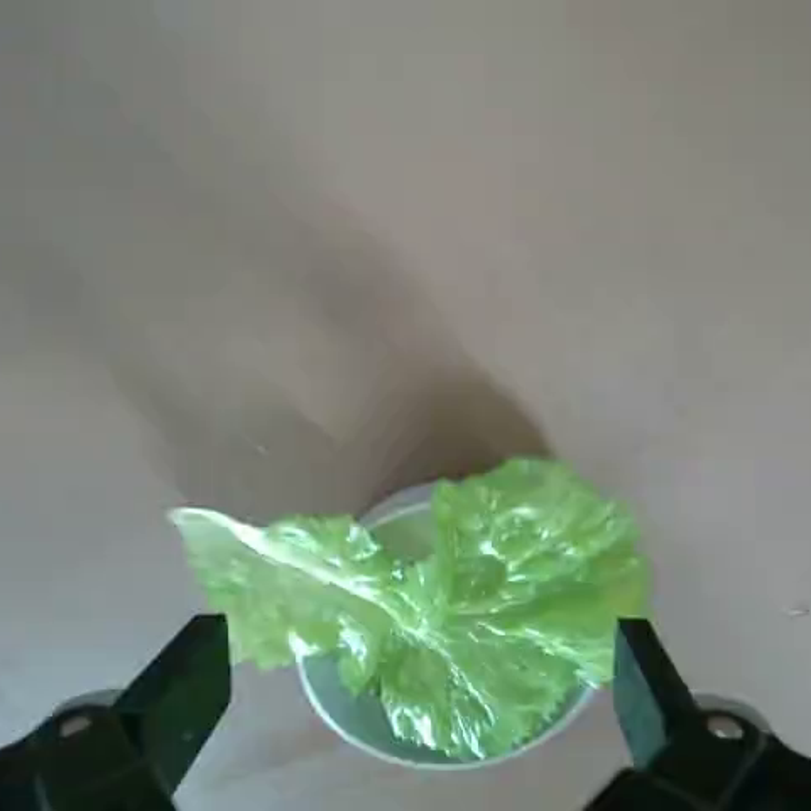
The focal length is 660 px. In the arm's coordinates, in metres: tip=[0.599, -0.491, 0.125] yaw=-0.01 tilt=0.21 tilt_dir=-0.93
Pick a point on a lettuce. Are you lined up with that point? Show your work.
Lettuce: pixel (441, 592)
Going straight down, the gripper lands at: (407, 449)
Error right in the picture ≈ 0.007 m
Error up in the picture ≈ -0.024 m
Picture right, in the arm's axes = (cos(yaw), sin(yaw)) = (cos(-0.01), sin(-0.01)) = (1.000, -0.010)
Picture up, in the arm's axes = (-sin(yaw), cos(yaw)) = (0.010, 1.000)
Move = error right × picture right + error up × picture up = 0.007 × (1.000, -0.010) + (-0.024) × (0.010, 1.000) = (0.007, -0.024) m
New position = tip + move = (0.599, -0.491) + (0.007, -0.024) = (0.606, -0.515) m
Distance to move = √(0.007² + (-0.024)²) = 0.025 m
Lined up (within 0.02 m)? 0.025 ≥ 0.02, so no
